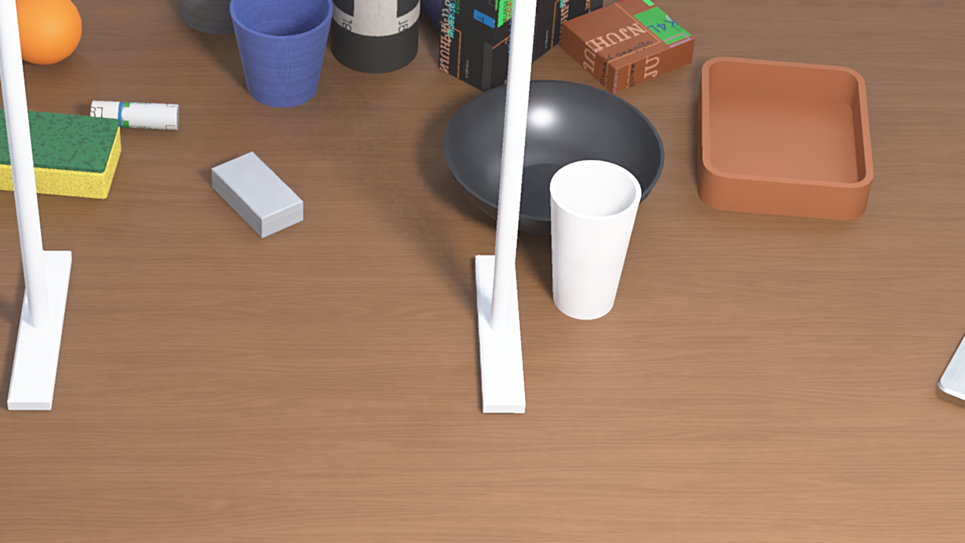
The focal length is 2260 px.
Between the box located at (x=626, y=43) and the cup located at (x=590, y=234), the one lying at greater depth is the box.
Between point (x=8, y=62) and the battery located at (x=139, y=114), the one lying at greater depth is the battery located at (x=139, y=114).
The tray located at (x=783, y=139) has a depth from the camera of 6.2 feet.
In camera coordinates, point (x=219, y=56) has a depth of 6.3 feet.
